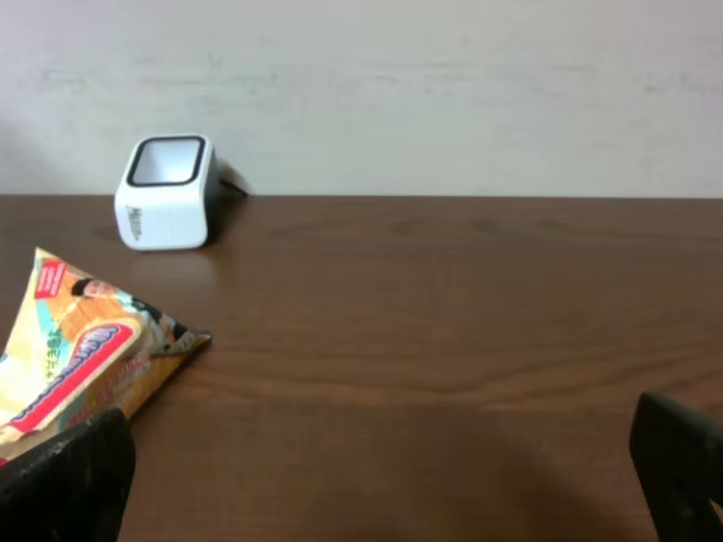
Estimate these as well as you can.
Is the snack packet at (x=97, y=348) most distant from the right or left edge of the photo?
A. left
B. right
B. right
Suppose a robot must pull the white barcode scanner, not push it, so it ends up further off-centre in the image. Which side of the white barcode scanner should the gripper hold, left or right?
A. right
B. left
B. left
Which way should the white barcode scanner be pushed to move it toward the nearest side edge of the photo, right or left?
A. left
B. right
A. left
